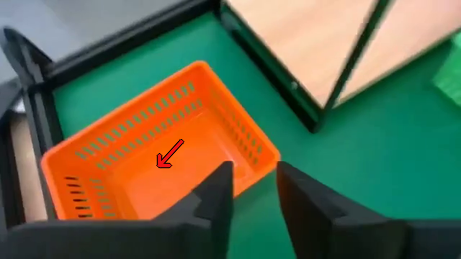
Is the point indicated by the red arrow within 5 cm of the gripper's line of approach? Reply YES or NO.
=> NO
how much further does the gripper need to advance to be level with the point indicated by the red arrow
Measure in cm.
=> 10.9 cm
